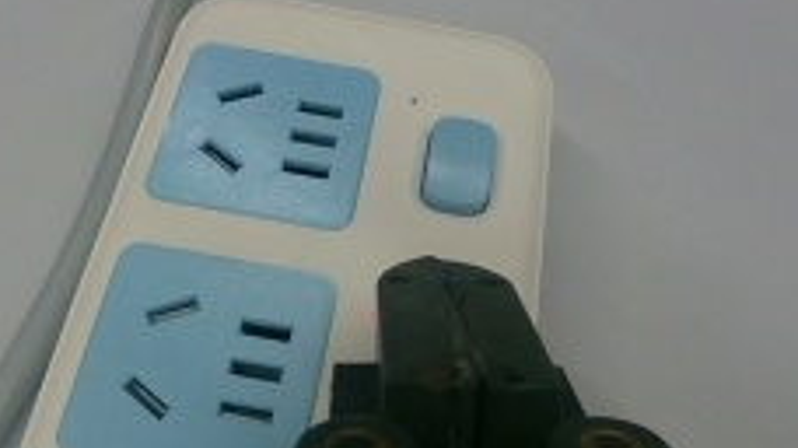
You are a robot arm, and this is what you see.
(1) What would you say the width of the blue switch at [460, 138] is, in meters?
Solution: ~0.011 meters
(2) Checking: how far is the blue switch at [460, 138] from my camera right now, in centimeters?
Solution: ~12.8 centimeters
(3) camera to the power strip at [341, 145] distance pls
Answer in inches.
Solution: ~5.0 inches
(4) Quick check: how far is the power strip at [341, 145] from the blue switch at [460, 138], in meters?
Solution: ~0.020 meters
